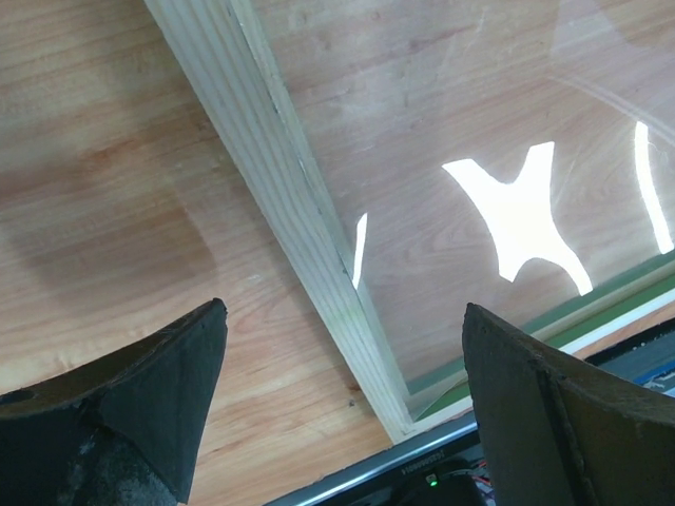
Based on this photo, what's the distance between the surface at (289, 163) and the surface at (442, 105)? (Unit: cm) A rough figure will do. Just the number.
5

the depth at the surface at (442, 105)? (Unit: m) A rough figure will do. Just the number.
0.15

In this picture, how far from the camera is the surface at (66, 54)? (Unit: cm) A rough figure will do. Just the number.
11

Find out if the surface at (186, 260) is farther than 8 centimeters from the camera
yes

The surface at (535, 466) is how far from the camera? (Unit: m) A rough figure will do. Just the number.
0.09

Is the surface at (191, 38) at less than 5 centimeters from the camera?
no

